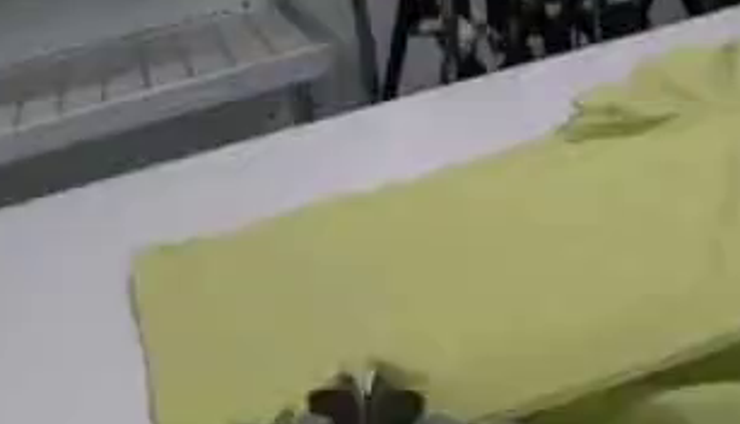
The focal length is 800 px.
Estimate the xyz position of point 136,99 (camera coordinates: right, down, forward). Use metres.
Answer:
(-0.290, -0.139, 0.965)

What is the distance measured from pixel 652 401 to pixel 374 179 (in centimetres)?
24.1

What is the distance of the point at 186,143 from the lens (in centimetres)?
133.8

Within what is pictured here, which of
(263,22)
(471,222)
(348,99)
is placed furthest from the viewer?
(263,22)

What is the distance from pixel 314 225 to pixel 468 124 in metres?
0.158

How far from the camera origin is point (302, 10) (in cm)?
110.4

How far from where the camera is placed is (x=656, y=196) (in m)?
0.407

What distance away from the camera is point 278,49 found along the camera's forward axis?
105.7 centimetres

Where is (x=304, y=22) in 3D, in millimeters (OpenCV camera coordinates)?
(-93, -264, 1106)

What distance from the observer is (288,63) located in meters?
0.997

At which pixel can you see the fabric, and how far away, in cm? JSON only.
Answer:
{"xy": [700, 215], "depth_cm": 38.3}

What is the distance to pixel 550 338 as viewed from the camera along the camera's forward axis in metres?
0.313

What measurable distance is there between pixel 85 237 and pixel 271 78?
1.848 ft

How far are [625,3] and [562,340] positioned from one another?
1.171m

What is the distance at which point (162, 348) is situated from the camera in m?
0.351

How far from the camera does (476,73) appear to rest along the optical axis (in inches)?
45.94

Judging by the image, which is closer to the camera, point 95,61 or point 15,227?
point 15,227

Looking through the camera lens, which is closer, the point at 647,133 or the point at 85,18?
the point at 647,133
